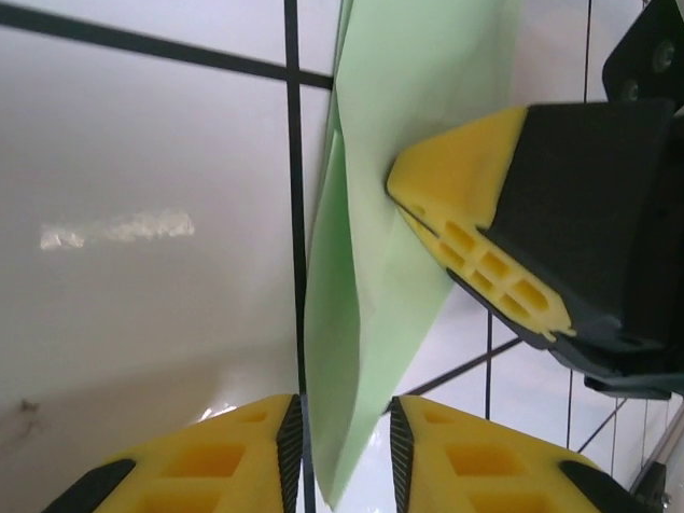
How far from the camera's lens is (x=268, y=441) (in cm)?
7.0

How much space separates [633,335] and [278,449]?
0.081 m

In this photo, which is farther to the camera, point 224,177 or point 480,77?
point 480,77

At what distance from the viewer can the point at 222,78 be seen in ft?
0.308

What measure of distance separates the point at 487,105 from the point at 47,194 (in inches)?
5.97

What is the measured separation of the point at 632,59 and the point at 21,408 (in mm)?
201

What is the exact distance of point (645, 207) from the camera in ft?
0.319

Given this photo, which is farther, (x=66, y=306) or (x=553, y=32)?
(x=553, y=32)

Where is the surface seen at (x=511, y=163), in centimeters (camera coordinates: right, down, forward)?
(4.1, -2.3, 10.3)

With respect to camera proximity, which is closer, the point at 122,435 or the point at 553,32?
the point at 122,435

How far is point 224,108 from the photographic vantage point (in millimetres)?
95

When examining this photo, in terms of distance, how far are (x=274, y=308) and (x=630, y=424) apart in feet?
1.308

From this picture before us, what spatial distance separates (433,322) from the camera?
0.506 feet

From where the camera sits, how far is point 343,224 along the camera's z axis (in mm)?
120

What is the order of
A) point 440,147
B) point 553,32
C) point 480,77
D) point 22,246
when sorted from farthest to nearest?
point 553,32 > point 480,77 > point 440,147 > point 22,246

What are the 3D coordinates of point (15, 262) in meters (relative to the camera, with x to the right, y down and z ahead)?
(-0.056, 0.001, 0.072)

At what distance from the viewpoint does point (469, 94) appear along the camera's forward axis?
0.519 ft

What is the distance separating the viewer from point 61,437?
78mm

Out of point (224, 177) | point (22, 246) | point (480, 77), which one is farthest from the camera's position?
point (480, 77)

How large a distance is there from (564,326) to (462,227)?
0.035m

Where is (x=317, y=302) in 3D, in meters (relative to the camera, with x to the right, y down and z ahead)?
(-0.007, 0.013, 0.117)

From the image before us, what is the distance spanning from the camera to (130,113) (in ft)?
0.269
